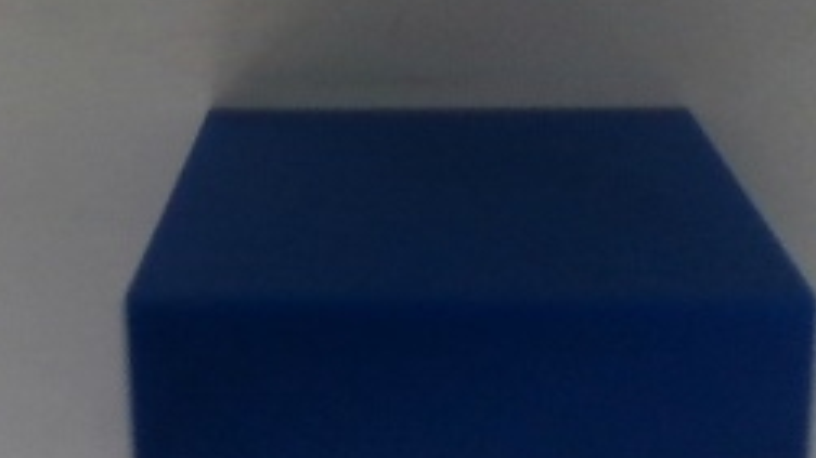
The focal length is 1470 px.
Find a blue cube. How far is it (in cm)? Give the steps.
Location: (466, 391)
Opposite edges: (131, 409), (811, 409)
Size in pixels = 811 − 131 = 680 px
Physical size ≈ 5.5 cm
Depth = focal length × physical size / size in pixels = 1470 × 5.5 / 680 = 11.9 cm
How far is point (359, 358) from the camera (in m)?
0.115
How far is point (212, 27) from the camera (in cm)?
17.1
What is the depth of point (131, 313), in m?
0.119
